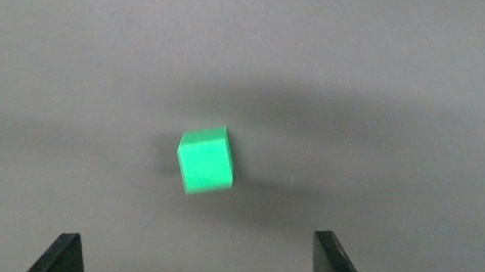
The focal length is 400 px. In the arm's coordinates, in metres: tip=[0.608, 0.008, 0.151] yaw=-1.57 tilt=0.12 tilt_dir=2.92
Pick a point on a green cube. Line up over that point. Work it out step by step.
Green cube: at (204, 149)
Going straight down, the gripper lands at: (214, 159)
Error right in the image ≈ -0.007 m
Error up in the image ≈ 0.008 m
Image right, in the arm's axes = (cos(yaw), sin(yaw)) = (cos(-1.57), sin(-1.57)) = (0.001, -1.000)
Image up, in the arm's axes = (-sin(yaw), cos(yaw)) = (1.000, 0.001)
Move = error right * image right + error up * image up = -0.007 * (0.001, -1.000) + 0.008 * (1.000, 0.001) = (0.008, 0.007) m
Goal = tip + move = (0.608, 0.008) + (0.008, 0.007) = (0.616, 0.015) m
Length of the move = sqrt(0.008^2 + 0.007^2) = 0.011 m
Lined up to begin with (within 0.02 m)? 0.011 < 0.02, so yes
